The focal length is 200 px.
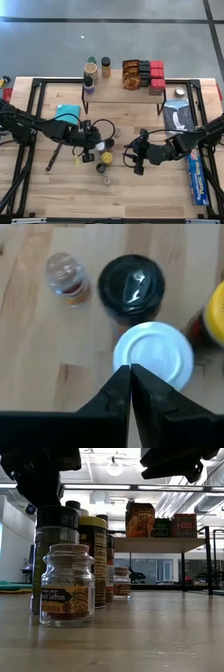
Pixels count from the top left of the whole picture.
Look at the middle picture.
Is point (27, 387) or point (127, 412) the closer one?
point (127, 412)

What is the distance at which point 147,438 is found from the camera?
0.073 meters

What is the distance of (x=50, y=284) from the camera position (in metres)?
0.197

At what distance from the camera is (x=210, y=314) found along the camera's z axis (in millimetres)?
122

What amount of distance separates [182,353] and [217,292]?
0.044 meters

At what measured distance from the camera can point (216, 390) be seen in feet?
0.685

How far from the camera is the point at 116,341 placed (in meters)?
0.231

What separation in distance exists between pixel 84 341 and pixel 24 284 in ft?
0.374

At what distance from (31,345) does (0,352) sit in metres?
0.040

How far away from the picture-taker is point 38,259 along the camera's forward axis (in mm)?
266

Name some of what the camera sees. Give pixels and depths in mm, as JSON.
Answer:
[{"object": "white-lidded jar", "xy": [154, 355], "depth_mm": 117}]

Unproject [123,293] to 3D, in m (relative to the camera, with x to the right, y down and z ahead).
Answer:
(0.007, -0.027, 0.130)

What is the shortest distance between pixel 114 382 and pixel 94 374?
0.492 ft

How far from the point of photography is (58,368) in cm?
23.2

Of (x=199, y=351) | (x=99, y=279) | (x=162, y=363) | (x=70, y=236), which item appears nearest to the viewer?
(x=162, y=363)

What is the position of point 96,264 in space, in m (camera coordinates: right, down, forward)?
(-0.019, -0.091, 0.255)

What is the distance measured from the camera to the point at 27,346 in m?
0.241

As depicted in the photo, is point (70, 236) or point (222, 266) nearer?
point (222, 266)
